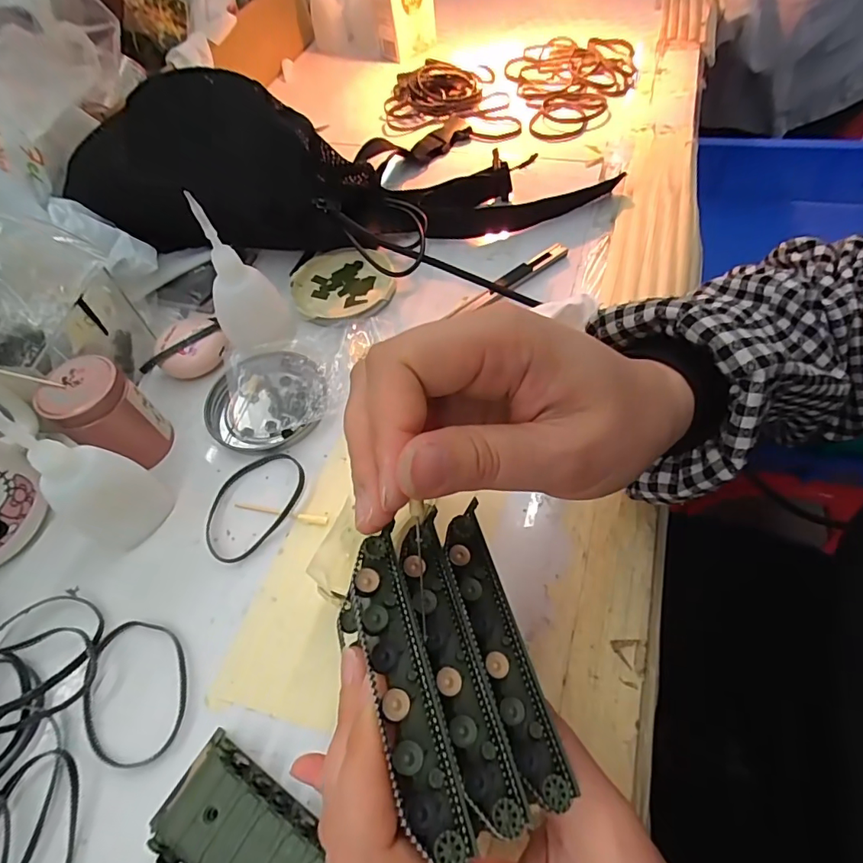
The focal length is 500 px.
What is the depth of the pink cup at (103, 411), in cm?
29.9
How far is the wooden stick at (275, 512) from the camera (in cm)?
29.0
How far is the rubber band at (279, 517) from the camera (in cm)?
29.5
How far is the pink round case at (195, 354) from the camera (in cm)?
35.2
